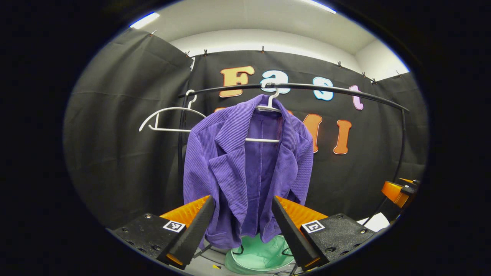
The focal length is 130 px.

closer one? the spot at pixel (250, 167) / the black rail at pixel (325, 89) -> The black rail at pixel (325, 89).
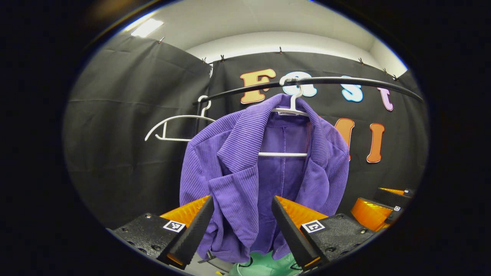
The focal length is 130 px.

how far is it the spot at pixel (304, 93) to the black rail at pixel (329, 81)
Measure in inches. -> Approx. 24.7in.
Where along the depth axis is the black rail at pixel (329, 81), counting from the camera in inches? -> Approx. 7.1in.
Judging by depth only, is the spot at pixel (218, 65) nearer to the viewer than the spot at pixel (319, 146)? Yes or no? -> No.
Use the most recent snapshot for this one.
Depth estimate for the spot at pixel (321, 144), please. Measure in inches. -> Approx. 8.6in.
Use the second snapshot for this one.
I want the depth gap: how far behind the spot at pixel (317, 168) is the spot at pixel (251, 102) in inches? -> Approx. 25.4in.
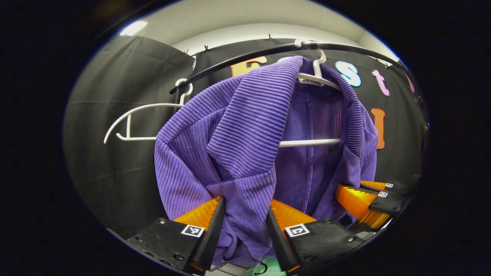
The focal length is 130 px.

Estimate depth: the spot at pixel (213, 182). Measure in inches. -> Approx. 5.0in.
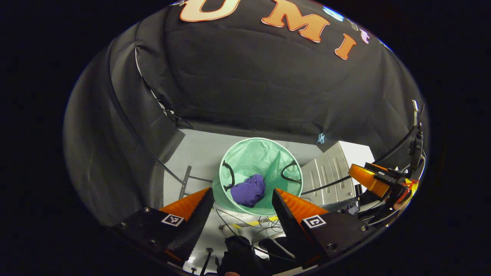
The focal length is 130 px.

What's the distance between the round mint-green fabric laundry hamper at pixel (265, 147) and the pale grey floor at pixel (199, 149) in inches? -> Approx. 24.5in.
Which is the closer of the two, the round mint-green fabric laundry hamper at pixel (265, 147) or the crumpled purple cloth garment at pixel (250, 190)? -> The round mint-green fabric laundry hamper.
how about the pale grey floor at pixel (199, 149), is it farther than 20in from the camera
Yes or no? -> Yes.
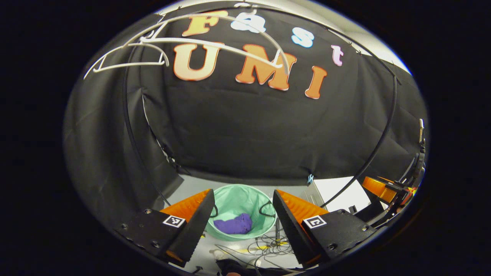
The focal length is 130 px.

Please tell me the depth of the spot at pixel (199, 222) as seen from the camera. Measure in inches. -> Approx. 3.3in.
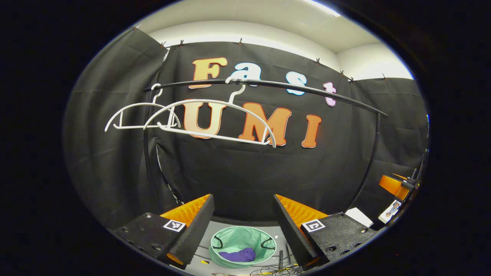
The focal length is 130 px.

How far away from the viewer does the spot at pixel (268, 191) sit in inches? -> Approx. 38.3in.
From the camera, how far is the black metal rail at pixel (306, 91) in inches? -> Approx. 10.5in.
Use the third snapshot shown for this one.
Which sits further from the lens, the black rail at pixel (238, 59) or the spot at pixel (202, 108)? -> The black rail at pixel (238, 59).
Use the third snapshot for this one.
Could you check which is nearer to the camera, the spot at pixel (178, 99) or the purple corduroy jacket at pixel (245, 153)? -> The purple corduroy jacket at pixel (245, 153).
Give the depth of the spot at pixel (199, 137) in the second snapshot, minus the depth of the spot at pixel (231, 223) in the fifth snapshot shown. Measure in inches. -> -21.5in.
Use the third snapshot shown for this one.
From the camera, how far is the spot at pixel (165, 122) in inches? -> Approx. 25.3in.
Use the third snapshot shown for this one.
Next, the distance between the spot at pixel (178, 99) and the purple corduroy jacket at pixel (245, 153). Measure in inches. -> Approx. 12.5in.
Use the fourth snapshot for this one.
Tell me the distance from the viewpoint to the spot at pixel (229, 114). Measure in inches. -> Approx. 36.6in.
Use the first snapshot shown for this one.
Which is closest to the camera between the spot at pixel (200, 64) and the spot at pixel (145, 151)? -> The spot at pixel (145, 151).
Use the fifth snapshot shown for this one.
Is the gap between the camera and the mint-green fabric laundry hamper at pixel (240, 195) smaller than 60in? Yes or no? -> Yes.
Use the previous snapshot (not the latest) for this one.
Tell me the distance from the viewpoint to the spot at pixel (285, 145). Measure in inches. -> Approx. 39.9in.
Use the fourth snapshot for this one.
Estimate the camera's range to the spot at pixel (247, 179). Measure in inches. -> Approx. 33.4in.
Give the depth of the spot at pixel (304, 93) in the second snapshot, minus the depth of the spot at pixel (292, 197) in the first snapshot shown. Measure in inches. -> 12.3in.
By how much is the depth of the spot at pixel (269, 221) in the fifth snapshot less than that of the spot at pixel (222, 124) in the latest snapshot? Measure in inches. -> 11.3in.
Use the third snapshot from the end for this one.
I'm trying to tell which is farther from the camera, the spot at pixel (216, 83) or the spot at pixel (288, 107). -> The spot at pixel (288, 107).
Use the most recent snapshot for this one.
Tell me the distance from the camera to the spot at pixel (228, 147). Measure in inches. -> Approx. 35.3in.
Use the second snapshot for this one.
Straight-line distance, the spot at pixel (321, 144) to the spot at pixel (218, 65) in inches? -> Approx. 46.5in.
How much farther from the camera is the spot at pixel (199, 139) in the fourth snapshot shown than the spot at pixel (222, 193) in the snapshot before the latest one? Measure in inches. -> 15.0in.
